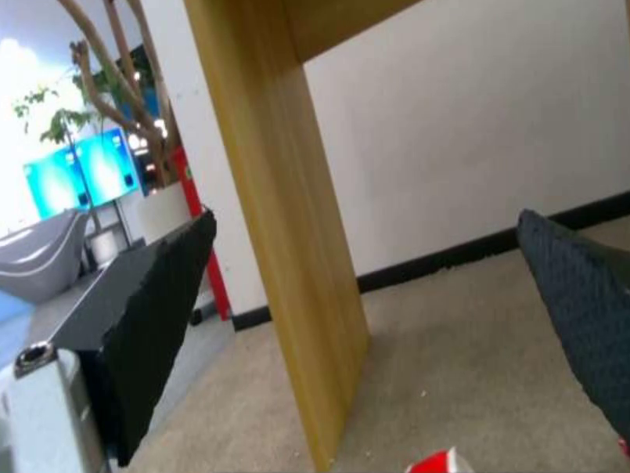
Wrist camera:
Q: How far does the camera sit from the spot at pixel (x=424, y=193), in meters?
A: Maybe 1.097 meters.
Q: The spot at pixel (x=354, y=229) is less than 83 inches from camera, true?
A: yes
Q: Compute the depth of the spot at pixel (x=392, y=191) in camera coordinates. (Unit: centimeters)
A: 113.1 centimeters.
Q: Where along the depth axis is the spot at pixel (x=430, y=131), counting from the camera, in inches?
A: Depth: 41.6 inches.
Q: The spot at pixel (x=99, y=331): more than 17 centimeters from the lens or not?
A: no
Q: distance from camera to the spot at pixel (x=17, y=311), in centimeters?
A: The spot at pixel (x=17, y=311) sits about 495.0 centimeters away.
